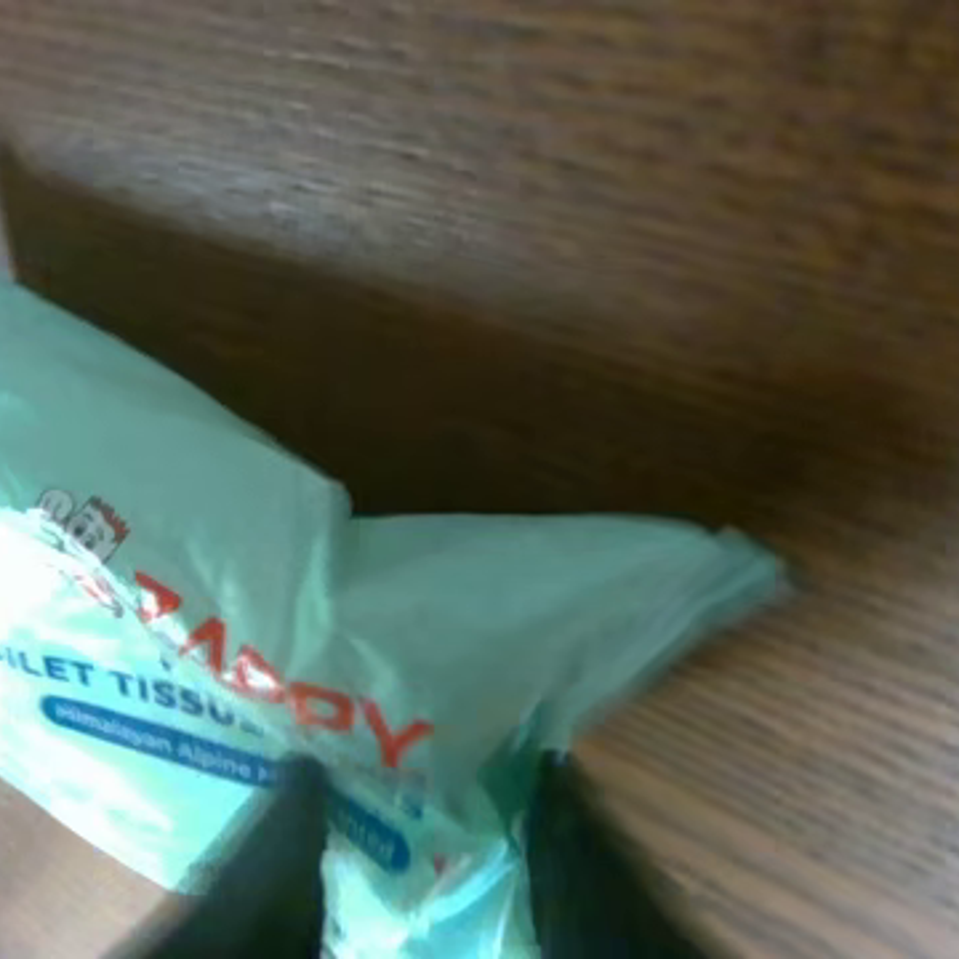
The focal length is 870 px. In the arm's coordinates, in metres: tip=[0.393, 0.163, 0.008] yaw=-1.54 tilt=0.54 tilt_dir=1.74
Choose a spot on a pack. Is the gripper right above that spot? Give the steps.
Pack: at (422, 853)
Going straight down, the gripper lands at: (424, 793)
Offset right in the picture ≈ 0.005 m
Offset up in the picture ≈ 0.002 m
Picture right, in the arm's axes = (cos(yaw), sin(yaw)) = (cos(-1.54), sin(-1.54)) = (0.031, -1.000)
Picture up, in the arm's axes = (-sin(yaw), cos(yaw)) = (1.000, 0.031)
Move = offset right · picture right + offset up · picture up = 0.005 · (0.031, -1.000) + 0.002 · (1.000, 0.031) = (0.002, -0.005) m
New position = tip + move = (0.393, 0.163) + (0.002, -0.005) = (0.395, 0.158) m
Length of the move = √(0.002² + (-0.005)²) = 0.005 m
Lined up (within 0.02 m)? 0.005 < 0.02, so yes
